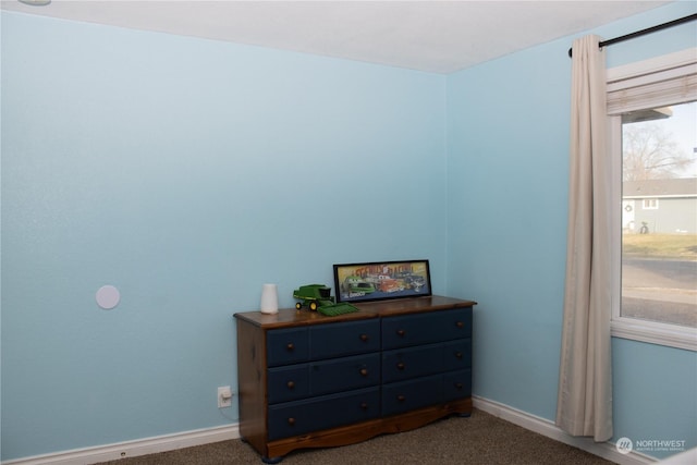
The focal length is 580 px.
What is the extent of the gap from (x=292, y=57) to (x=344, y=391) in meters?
2.03

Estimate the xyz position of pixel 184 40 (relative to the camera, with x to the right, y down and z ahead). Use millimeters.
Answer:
(-920, -1076, 3270)

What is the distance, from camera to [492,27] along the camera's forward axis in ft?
10.4

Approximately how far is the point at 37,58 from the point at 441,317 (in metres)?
2.66

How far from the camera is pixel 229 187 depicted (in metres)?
3.41

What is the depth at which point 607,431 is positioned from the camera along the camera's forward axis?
305 centimetres

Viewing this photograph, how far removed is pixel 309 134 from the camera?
3.67m

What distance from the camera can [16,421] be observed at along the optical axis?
291 centimetres

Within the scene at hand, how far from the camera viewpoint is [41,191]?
2951mm

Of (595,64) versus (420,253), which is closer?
(595,64)

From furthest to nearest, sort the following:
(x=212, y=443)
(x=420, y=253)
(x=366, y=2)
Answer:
(x=420, y=253) > (x=212, y=443) > (x=366, y=2)

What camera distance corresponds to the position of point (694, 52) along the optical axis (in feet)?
9.02

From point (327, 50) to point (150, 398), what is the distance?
228 cm

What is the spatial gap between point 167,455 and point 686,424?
2.68 m

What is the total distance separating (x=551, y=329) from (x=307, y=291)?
1.48 m

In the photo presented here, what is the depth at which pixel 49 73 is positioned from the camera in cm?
295

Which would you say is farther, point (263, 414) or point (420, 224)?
point (420, 224)

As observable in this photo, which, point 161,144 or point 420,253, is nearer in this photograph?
point 161,144

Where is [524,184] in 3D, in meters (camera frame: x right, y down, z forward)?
(1.10, -0.30, 3.64)

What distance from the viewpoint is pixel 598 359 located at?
9.92ft

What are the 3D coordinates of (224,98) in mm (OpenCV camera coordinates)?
(-720, -780, 3393)

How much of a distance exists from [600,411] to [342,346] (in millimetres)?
1400

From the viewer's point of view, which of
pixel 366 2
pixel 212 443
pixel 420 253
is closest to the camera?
pixel 366 2
